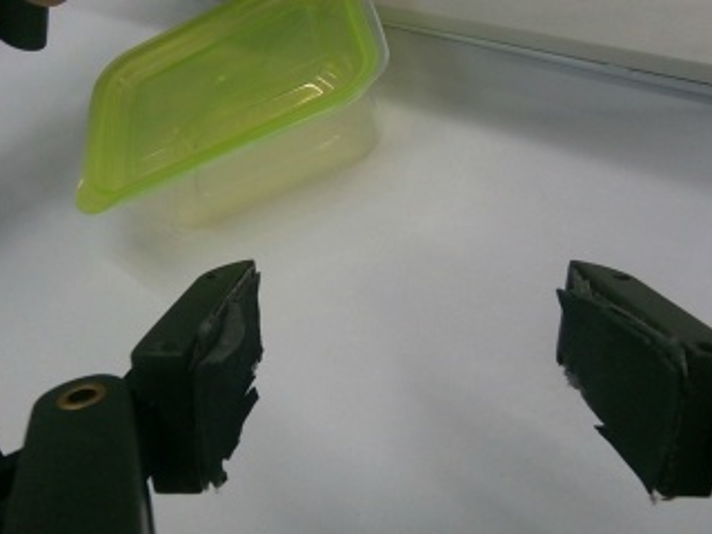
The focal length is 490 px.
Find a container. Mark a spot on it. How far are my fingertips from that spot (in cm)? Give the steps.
Where the fingertips would meet: at (406, 294), depth ≈ 11.2 cm
Container: at (232, 103), depth ≈ 22.3 cm
Forward = object depth − fingertip depth = 22.3 − 11.2 = 11.1 cm
Right of the fingertips ≈ -7.2 cm
Down from the fingertips ≈ -8.2 cm
Distance = √(forward² + right² + down²) = √(11.1² + (-7.2)² + (-8.2)²) = 15.6 cm
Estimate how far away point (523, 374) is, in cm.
17.3
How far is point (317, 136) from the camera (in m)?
0.25
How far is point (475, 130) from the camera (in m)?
0.23
